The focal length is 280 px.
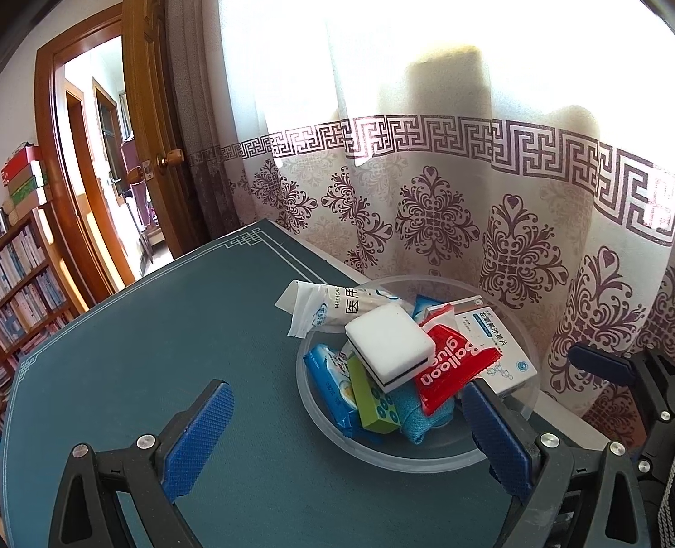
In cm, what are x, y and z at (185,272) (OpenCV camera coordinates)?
(-29.3, -0.9, 48.5)

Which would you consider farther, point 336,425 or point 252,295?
point 252,295

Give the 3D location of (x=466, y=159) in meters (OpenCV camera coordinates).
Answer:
(0.147, -0.136, 0.281)

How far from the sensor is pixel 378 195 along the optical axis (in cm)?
31.8

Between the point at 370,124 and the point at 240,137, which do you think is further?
the point at 240,137

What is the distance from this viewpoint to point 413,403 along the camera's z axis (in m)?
0.18

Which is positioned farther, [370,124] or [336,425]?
[370,124]

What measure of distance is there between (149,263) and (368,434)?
11.048 feet

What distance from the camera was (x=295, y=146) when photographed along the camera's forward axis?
17.59 inches

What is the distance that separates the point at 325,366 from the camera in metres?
0.22

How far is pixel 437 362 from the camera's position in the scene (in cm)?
18.2

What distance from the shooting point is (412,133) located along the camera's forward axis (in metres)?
0.31

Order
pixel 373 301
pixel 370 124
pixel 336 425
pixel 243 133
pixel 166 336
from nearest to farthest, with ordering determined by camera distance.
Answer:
pixel 336 425
pixel 373 301
pixel 370 124
pixel 166 336
pixel 243 133

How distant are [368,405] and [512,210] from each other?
0.694ft

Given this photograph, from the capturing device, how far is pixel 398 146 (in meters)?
0.32

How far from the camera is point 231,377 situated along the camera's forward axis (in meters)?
0.27

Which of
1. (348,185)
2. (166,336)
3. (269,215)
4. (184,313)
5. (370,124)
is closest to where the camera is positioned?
(370,124)

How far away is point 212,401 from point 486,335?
0.21m

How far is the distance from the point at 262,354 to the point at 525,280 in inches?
11.86

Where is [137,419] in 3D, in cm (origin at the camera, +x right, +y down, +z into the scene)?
(-23.3, 15.8, 22.7)

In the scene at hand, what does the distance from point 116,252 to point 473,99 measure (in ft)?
8.68

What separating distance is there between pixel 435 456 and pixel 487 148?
303 mm

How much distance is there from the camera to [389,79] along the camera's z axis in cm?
27.4
